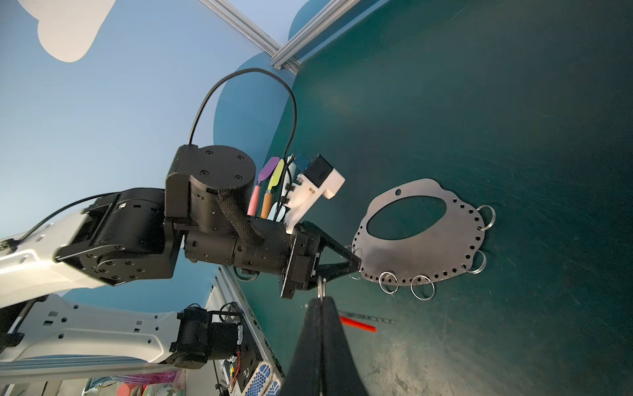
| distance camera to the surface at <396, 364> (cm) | 23.9 |
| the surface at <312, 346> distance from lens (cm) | 6.4 |
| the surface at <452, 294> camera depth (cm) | 22.1 |
